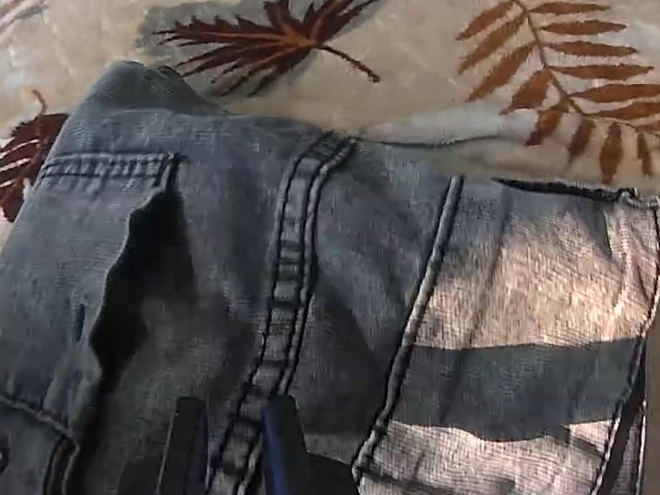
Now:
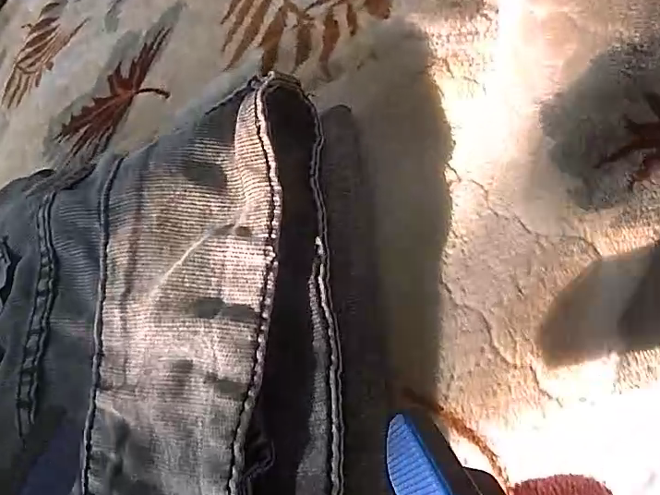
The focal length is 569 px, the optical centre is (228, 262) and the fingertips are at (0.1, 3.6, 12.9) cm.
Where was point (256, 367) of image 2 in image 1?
out of view
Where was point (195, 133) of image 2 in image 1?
[563, 208]
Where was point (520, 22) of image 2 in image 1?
out of view
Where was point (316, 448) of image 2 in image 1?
out of view
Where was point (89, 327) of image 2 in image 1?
[371, 387]
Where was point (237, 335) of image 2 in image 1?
[580, 470]
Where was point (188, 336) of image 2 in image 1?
[525, 456]
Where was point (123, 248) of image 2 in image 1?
[460, 311]
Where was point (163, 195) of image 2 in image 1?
[526, 264]
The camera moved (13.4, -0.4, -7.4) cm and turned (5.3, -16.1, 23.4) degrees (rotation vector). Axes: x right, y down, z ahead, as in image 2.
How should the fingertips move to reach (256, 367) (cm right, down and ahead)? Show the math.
In image 1: out of view, so can't triangulate
Depth ~ 15.4 cm
Right of the camera = (x - centre x) * depth / focal length = (256 - 228) * 15.4 / 569 = 0.8 cm
Down from the camera = (y - centre y) * depth / focal length = (367 - 262) * 15.4 / 569 = 2.8 cm
Offset = (right, down, depth) - fingertips = (0.8, 2.8, 15.4) - (0.1, 3.6, 12.9) = (0.7, -0.8, 2.5) cm
Would closing now pinch that exact spot? no
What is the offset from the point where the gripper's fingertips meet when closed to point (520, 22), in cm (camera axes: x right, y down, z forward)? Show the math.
In image 1: out of view, so can't triangulate
Depth ~ 15.3 cm
Right of the camera ~ 9.4 cm
Down from the camera ~ -7.7 cm
Offset = (right, down, depth) - fingertips = (9.4, -7.7, 15.3) - (0.1, 3.6, 12.9) = (9.3, -11.3, 2.4) cm
Would closing now pinch that exact spot? no
